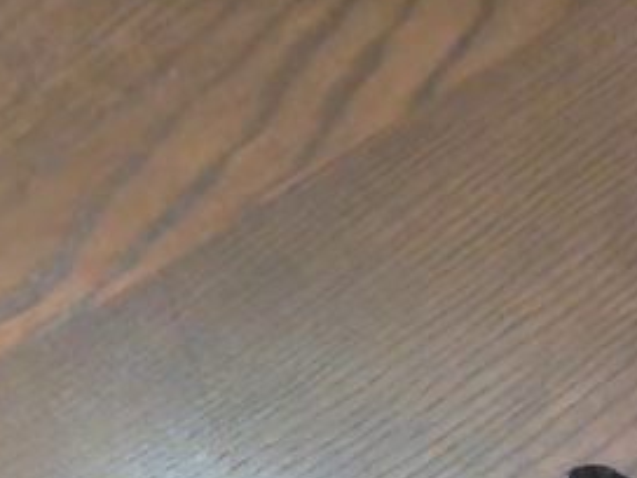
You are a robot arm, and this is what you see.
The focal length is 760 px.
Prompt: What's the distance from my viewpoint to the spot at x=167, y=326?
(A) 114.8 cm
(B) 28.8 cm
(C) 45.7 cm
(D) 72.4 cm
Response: B

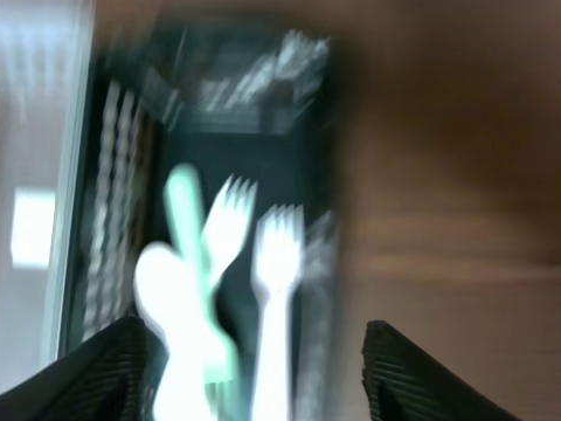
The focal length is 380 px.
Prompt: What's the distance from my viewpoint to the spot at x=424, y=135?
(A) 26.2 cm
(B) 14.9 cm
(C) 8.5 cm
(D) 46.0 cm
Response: A

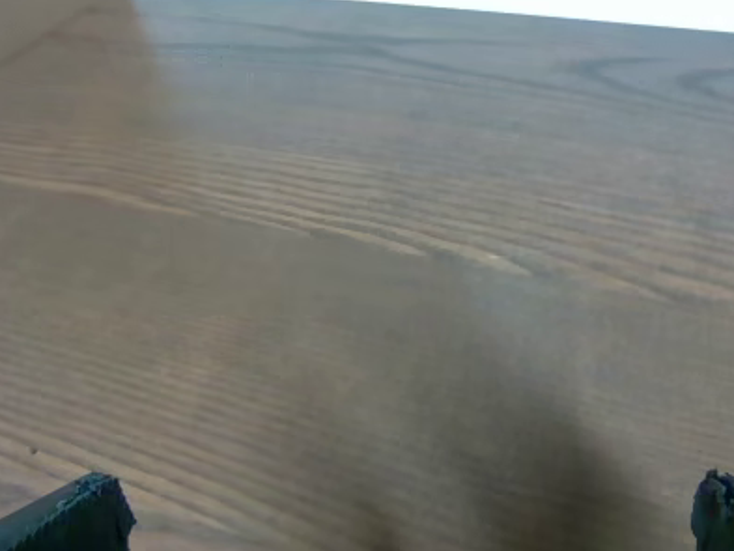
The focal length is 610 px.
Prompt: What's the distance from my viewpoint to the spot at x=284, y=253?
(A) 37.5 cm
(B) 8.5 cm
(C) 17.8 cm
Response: A

